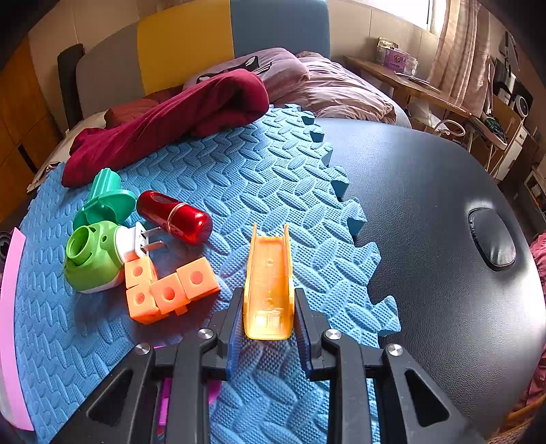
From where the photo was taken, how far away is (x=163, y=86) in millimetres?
582

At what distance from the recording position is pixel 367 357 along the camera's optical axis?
6.8 centimetres

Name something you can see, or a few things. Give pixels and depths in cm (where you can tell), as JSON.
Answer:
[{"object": "round dimple", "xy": [491, 239]}, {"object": "dark red cloth", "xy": [171, 120], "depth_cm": 19.1}, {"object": "black padded table", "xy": [444, 239], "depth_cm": 16.6}, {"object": "blue foam mat", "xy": [256, 191], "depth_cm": 18.0}, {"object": "red capsule", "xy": [176, 217], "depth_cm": 13.5}]

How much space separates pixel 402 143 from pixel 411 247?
21.8 cm

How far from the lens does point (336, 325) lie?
119 mm

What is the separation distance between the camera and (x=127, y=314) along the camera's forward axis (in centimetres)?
12.0

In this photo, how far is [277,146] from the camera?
0.714ft

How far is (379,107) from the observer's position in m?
0.33

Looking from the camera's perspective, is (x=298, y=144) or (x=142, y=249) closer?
(x=142, y=249)

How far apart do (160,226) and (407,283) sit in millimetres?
195

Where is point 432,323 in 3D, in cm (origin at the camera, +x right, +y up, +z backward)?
(13.1, -6.8, -11.9)

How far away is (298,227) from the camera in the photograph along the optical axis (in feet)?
0.52

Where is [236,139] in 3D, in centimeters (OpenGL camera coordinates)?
(-3.8, 11.8, -22.8)

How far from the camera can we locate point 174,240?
0.15 meters

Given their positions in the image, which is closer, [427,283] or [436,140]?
[427,283]

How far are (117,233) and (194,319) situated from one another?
3.12 inches

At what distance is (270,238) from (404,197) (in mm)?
169

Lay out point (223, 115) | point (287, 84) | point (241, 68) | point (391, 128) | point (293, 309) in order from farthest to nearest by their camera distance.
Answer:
point (241, 68) → point (287, 84) → point (391, 128) → point (223, 115) → point (293, 309)
